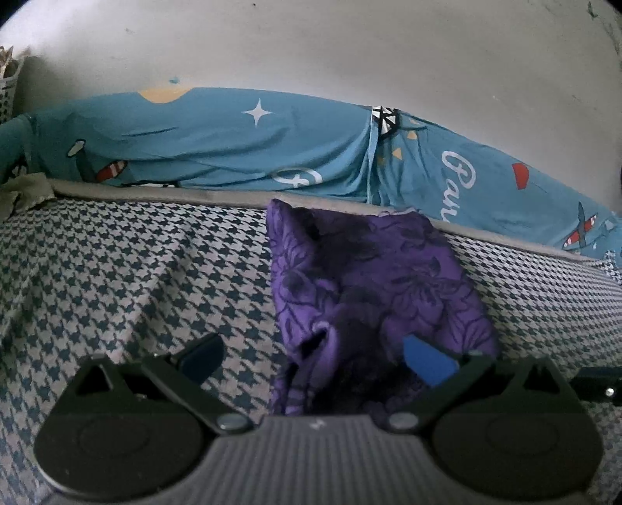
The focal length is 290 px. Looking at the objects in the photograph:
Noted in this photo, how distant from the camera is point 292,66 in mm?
429

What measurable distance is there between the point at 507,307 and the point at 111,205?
1.937ft

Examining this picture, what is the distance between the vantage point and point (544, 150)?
1.725 feet

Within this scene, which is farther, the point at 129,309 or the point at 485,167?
the point at 485,167

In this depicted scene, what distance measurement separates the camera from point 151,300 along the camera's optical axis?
23.5 centimetres

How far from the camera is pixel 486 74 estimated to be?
0.44 metres

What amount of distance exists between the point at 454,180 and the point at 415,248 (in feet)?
0.80

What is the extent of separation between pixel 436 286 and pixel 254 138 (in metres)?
0.34

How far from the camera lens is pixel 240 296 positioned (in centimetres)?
27.5

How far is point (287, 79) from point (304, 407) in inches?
20.12

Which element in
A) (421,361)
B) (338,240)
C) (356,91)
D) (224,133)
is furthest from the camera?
(356,91)

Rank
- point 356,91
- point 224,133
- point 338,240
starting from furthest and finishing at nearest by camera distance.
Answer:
point 356,91 > point 224,133 > point 338,240

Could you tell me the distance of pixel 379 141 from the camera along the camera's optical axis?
0.43 metres

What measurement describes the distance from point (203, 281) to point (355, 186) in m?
0.28

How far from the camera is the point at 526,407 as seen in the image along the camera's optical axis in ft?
0.16

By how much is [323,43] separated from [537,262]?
1.931 ft

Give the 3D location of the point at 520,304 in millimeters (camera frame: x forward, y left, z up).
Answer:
(341, -290, -54)

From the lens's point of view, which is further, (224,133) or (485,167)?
(485,167)

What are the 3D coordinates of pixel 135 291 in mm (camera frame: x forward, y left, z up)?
(247, 180, -24)

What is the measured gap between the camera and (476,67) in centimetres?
43.0

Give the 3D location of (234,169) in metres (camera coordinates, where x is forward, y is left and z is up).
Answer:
(0.424, 0.131, 0.153)

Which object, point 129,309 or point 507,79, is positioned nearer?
point 129,309

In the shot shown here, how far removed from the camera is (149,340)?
20.7 cm
